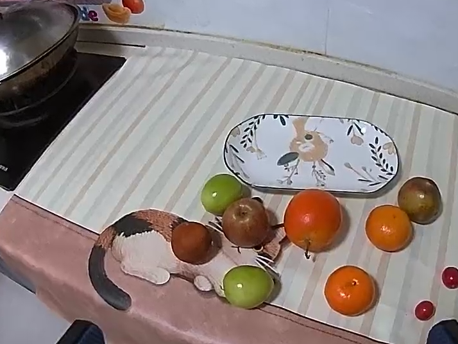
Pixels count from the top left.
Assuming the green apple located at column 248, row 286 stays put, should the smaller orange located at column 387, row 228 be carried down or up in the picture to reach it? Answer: down
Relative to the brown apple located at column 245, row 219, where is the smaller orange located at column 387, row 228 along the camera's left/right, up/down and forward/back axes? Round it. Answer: right 19 centimetres, down 1 centimetre and forward 0 centimetres
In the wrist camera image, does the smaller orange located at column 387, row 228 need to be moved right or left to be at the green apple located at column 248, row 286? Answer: left
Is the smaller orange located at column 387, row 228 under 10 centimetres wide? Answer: yes
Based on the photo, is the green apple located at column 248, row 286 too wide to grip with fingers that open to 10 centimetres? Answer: no
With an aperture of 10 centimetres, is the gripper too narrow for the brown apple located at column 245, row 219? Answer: no
